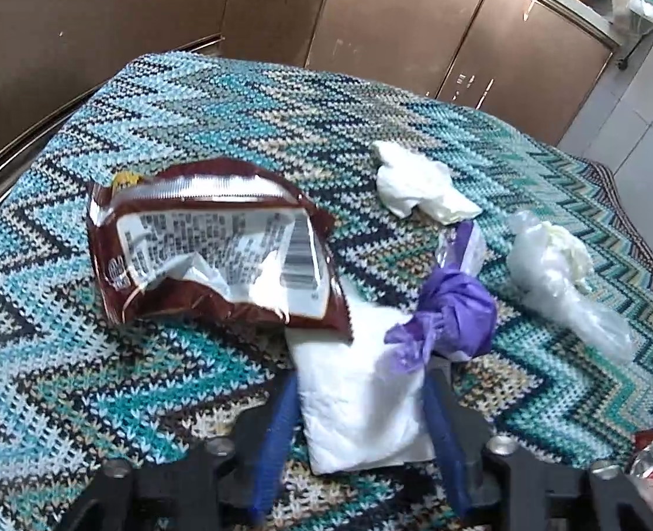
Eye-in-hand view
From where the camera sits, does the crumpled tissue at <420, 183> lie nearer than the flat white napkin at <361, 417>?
no

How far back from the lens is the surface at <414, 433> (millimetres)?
105 millimeters

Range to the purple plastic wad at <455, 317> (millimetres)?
124 millimeters

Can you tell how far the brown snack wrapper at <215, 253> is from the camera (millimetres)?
126 millimeters

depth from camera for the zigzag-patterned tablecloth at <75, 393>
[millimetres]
100 millimeters

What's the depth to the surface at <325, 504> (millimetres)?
100 millimeters

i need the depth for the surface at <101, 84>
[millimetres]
319 millimeters

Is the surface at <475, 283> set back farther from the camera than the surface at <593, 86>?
no

